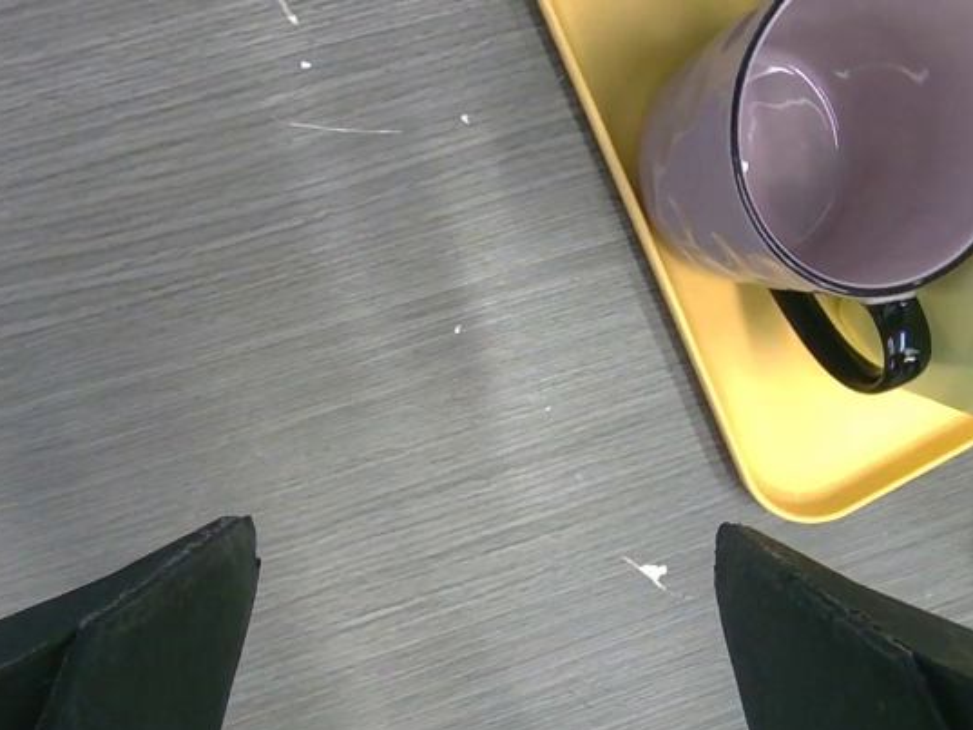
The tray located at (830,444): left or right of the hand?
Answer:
Easy: right.
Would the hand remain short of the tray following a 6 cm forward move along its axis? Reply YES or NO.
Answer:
YES
